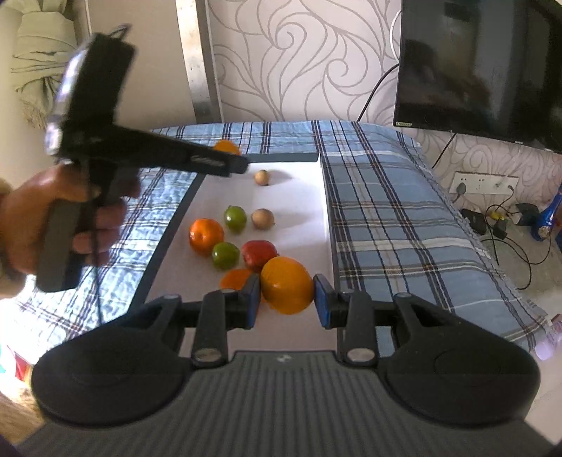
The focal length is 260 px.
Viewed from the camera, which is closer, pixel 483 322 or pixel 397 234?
pixel 483 322

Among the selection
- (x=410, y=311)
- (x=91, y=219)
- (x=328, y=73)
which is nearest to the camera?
(x=410, y=311)

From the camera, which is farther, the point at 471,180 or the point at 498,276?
the point at 471,180

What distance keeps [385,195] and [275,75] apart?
44.3cm

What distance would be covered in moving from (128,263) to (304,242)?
0.719ft

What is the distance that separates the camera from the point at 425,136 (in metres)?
0.659

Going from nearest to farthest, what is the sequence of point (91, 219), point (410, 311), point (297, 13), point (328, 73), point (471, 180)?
point (410, 311) → point (91, 219) → point (297, 13) → point (328, 73) → point (471, 180)

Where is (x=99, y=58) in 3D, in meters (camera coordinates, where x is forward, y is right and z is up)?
(0.096, -0.103, 0.087)

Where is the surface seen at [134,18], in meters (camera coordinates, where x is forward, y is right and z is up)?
(0.430, -0.383, 0.500)

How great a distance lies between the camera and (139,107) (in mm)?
602

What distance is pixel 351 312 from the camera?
7.9 cm

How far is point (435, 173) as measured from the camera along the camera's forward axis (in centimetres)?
73.9

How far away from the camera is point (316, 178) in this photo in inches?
14.60

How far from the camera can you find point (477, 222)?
2.537 feet

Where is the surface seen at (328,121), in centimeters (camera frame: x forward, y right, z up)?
(52.9, 9.2, 20.2)

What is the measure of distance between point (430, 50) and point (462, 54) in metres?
0.095

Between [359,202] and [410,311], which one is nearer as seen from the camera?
[410,311]

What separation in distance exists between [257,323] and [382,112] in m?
0.638

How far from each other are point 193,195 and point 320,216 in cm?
16.7

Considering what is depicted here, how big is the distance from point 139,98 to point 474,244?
31.95 inches

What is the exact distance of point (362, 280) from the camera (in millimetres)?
243

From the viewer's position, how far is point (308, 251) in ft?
0.913

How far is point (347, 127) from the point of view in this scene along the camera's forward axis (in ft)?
1.677
